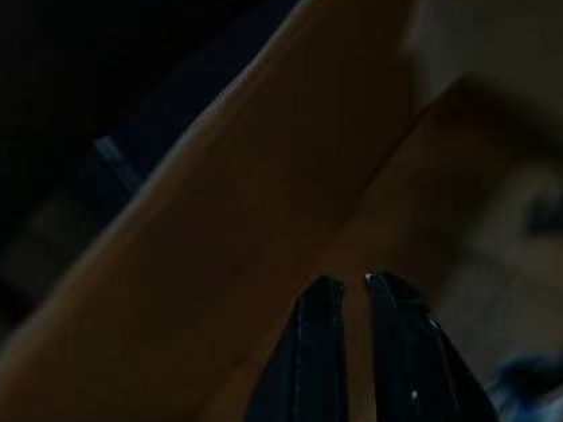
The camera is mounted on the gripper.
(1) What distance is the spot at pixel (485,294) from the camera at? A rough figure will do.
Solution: 32 centimetres
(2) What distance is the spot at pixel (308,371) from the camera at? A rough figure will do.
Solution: 8 centimetres
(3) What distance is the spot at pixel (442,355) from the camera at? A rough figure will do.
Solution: 8 centimetres
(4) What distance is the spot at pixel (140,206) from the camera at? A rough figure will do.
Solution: 27 centimetres
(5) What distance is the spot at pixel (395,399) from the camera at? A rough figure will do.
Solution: 7 centimetres
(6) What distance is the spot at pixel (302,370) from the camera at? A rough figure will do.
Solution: 8 centimetres
